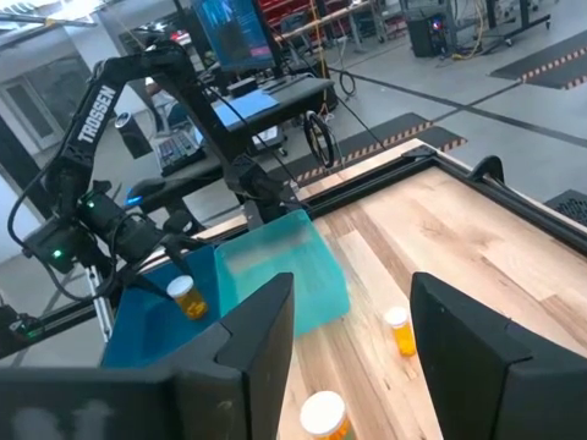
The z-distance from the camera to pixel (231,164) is 0.773 meters.
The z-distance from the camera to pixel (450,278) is 0.567 meters.
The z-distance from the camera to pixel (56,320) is 0.854 meters.
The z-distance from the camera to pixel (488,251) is 0.584 meters.
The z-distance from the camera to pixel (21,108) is 4.904 meters.
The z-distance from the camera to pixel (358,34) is 5.893 meters.
